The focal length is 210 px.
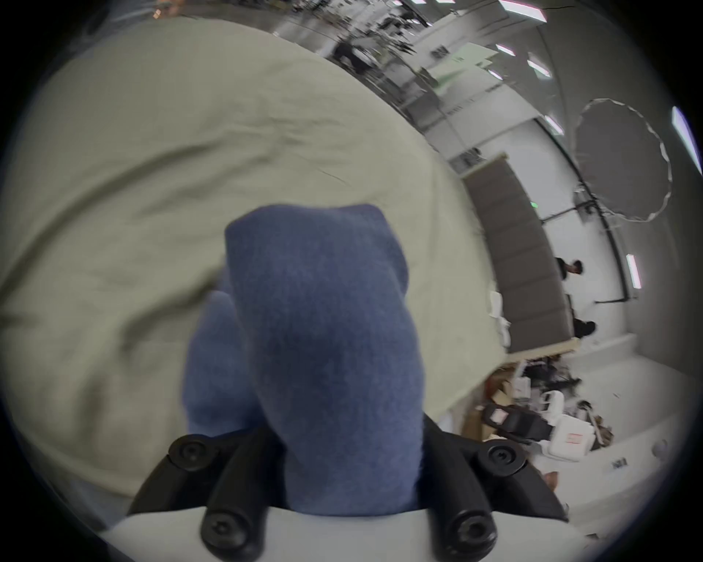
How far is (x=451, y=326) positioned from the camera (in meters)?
0.389

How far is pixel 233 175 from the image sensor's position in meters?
0.168

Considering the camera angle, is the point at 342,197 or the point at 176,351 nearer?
the point at 176,351

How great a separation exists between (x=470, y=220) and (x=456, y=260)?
485 millimetres

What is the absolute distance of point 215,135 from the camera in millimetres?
160

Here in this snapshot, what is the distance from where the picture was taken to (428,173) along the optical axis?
61.9cm

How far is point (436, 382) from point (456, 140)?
3.247 metres

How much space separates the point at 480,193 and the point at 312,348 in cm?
138.0

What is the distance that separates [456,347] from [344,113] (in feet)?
1.875

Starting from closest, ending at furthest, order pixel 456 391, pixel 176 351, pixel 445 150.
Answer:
pixel 176 351, pixel 456 391, pixel 445 150

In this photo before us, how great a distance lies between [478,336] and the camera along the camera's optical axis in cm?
50.2

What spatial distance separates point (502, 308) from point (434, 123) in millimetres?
3326

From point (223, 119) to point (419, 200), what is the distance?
0.430 metres

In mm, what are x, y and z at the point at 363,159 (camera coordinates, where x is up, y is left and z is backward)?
(231, -23, -347)

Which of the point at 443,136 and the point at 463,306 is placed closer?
the point at 463,306

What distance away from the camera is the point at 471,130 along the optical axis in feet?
6.798

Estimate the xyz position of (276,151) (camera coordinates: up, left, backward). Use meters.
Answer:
(0.162, 0.092, -0.214)

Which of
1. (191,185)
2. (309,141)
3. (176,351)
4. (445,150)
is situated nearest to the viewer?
(176,351)

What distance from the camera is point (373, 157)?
0.376m

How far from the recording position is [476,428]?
1.153 m

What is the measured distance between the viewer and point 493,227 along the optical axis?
3.130ft

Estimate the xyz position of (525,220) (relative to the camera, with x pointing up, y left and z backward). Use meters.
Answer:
(0.324, -0.908, -0.805)

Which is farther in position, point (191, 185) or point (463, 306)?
point (463, 306)
